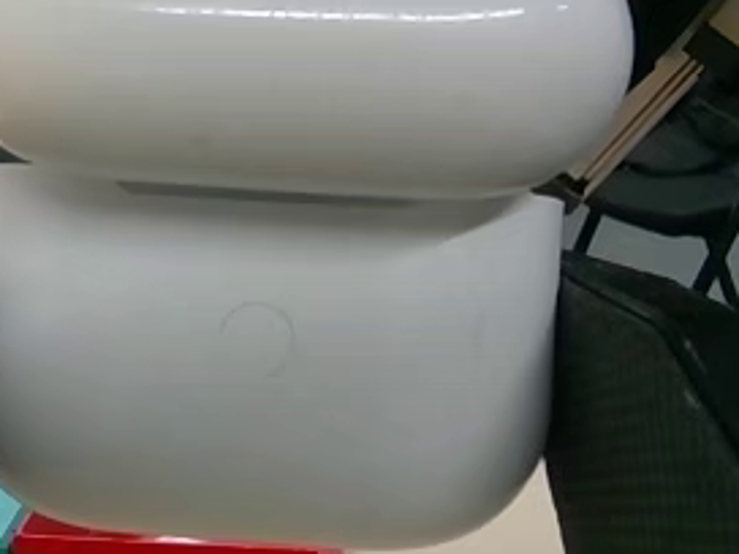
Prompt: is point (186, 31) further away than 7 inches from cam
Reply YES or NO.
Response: NO.

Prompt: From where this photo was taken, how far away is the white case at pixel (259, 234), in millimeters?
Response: Approximately 83 millimeters.

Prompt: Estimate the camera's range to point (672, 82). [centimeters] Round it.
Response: Around 13 centimeters.

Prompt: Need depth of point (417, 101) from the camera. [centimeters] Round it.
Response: Around 8 centimeters.

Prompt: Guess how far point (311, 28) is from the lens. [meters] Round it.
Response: The depth is 0.08 meters.

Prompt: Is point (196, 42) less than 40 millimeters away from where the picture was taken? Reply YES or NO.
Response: NO.

